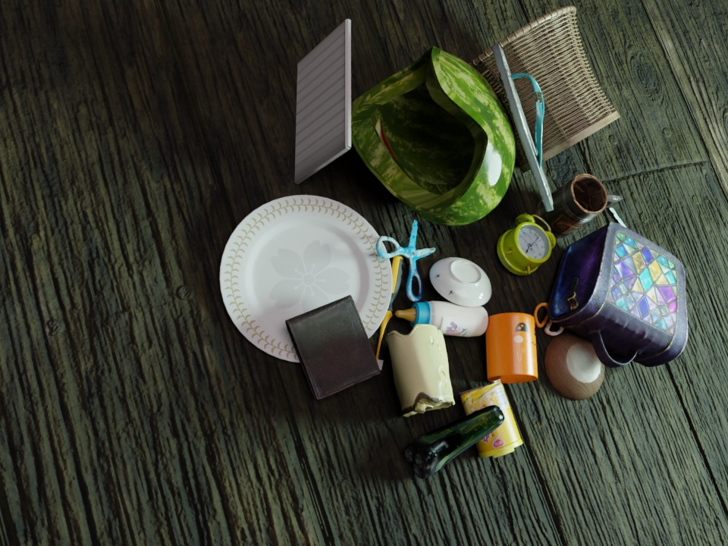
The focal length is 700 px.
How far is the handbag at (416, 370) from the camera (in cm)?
98.4
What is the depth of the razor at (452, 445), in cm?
98.4
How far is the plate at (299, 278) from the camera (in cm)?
99.5
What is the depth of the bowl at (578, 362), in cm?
115.9
